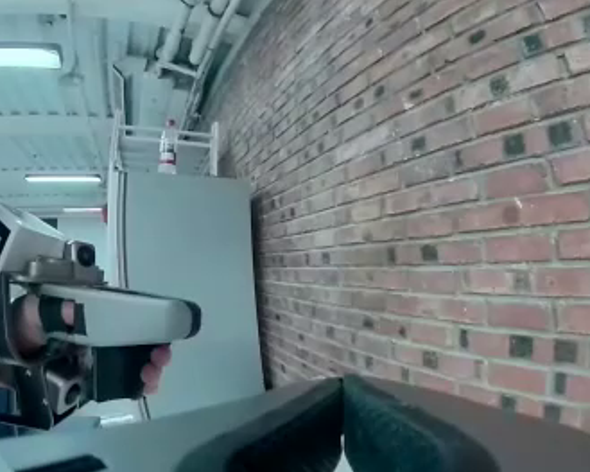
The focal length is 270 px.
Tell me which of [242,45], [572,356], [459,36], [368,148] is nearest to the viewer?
[572,356]

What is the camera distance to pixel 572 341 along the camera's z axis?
26.8 centimetres

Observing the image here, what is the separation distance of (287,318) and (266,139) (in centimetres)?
78.8

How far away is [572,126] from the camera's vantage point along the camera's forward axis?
268 millimetres

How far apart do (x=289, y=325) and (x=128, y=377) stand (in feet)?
3.004

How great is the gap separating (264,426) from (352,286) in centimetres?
68.6

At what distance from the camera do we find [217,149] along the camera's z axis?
172.8 centimetres

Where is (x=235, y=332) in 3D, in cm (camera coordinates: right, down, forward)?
(-25.5, 40.1, 110.1)

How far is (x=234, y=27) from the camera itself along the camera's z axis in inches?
64.70

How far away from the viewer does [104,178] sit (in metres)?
3.078

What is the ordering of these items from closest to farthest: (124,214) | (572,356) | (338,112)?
(572,356) < (338,112) < (124,214)

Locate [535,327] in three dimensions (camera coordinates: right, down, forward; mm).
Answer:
(390, 151, 324)

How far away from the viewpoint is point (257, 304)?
1.328 meters

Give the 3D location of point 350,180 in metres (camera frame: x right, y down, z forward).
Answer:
(0.150, -0.155, 0.725)

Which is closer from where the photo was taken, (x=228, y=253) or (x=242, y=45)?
(x=228, y=253)

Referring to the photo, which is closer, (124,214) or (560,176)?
(560,176)

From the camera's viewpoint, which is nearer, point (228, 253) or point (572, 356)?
point (572, 356)

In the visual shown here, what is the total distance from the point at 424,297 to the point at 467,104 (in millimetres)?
405

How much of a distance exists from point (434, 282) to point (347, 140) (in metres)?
0.457

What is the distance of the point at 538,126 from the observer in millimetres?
317

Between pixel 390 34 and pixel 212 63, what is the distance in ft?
6.397

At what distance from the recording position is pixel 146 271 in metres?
0.951

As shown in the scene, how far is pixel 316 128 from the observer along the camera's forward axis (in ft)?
2.833
